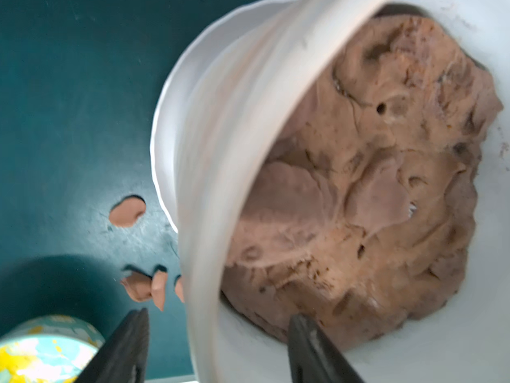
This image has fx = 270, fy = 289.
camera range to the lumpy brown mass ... 145 mm.
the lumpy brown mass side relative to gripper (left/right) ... Right.
